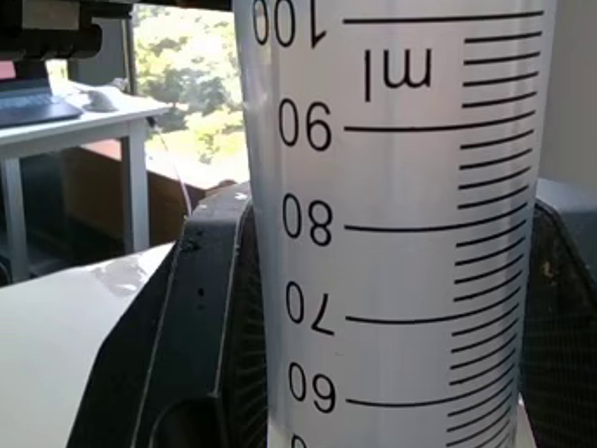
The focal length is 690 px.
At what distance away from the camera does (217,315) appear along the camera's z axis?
6.6 cm

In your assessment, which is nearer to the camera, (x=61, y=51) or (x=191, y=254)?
(x=191, y=254)

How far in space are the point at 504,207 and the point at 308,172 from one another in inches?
0.79

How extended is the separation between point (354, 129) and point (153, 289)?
0.026 metres

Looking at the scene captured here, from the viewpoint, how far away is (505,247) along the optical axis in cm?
7.1

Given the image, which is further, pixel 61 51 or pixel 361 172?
pixel 61 51

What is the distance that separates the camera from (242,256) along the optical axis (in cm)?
7.5

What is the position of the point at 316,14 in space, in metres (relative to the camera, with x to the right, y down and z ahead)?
(0.002, -0.019, 0.063)

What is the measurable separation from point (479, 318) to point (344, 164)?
0.073 feet

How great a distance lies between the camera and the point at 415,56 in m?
0.062

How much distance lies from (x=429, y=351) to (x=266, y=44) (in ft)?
0.118

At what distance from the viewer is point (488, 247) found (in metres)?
0.070

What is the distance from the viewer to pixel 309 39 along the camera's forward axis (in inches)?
2.52

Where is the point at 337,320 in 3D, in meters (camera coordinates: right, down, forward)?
(0.004, 0.010, 0.074)

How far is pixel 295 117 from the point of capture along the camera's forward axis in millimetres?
67

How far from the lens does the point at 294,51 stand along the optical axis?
0.065m

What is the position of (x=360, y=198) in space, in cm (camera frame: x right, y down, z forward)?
(0.6, -0.2, 6.8)

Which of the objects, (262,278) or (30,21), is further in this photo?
(30,21)

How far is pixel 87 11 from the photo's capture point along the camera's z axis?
14.7 cm
